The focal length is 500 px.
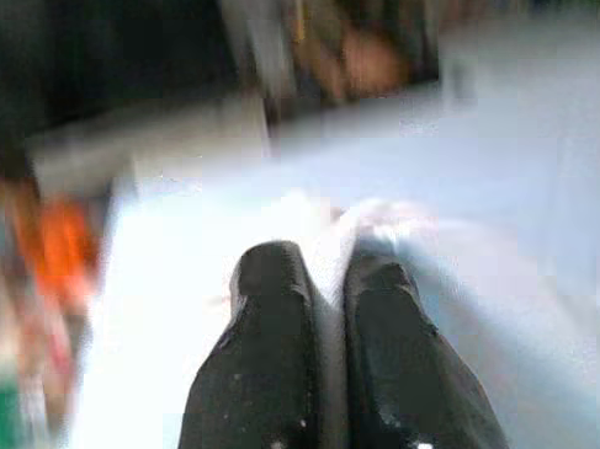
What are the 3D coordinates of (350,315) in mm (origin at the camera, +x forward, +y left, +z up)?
(72, -7, -13)

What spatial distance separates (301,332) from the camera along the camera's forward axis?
6.7 centimetres

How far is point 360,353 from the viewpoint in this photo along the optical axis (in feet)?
0.21

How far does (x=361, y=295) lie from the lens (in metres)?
0.07

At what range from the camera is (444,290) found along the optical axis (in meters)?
0.10

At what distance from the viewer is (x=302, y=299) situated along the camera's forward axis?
0.07m

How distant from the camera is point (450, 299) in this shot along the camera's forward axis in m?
0.10

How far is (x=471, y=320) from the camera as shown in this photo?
0.316ft

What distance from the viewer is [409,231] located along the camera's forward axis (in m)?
0.10

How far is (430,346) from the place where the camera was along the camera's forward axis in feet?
0.21
